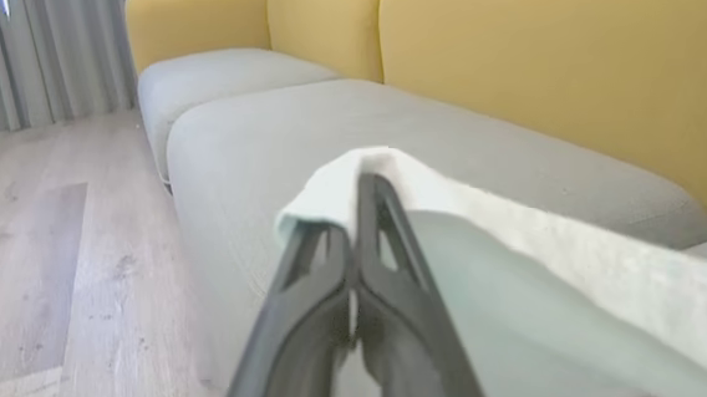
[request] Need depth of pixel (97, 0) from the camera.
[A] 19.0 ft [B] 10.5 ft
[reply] B
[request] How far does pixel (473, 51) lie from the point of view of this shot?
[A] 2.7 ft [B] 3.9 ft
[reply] B
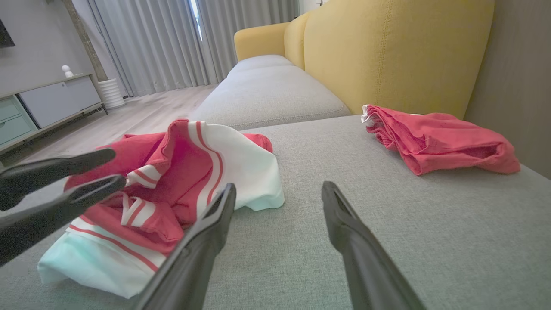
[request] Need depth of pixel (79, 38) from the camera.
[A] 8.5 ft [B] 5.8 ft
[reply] A
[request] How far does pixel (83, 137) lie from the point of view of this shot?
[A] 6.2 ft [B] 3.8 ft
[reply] A
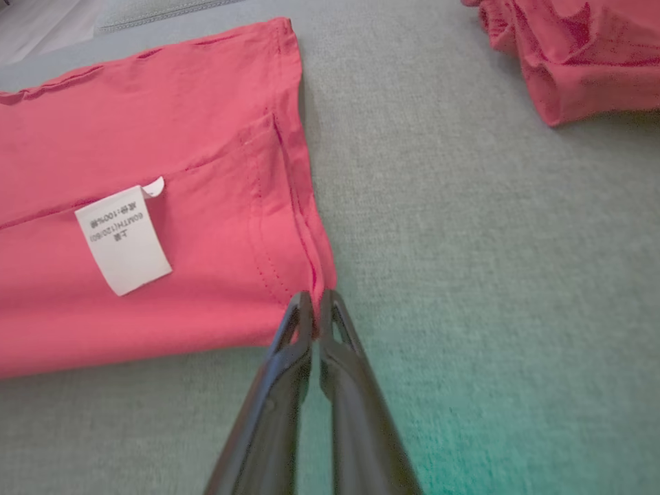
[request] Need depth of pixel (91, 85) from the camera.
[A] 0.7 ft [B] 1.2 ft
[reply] A
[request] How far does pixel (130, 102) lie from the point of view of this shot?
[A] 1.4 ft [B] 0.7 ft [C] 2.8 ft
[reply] B
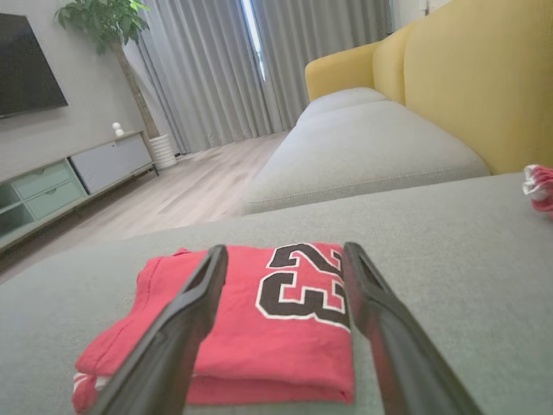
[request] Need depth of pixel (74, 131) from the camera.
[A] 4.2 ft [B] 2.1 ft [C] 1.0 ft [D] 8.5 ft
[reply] D
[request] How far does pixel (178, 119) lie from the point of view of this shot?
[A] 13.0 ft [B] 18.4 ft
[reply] A
